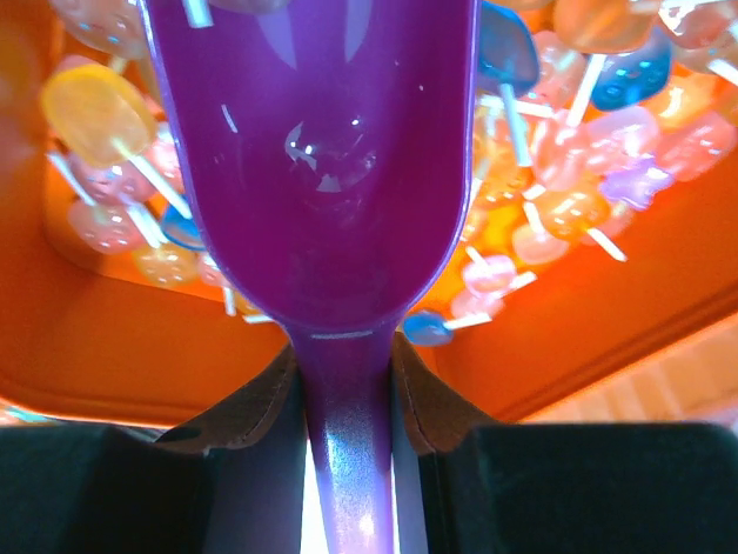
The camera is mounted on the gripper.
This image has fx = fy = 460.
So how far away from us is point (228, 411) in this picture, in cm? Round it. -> Its depth is about 9 cm.
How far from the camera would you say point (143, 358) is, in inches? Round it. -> Its depth is about 7 in.
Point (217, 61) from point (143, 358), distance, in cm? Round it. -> Estimated: 12 cm.
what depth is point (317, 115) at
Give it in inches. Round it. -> Maybe 4 in.
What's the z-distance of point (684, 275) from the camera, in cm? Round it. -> Depth: 17 cm.
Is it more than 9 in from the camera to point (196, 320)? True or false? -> False.
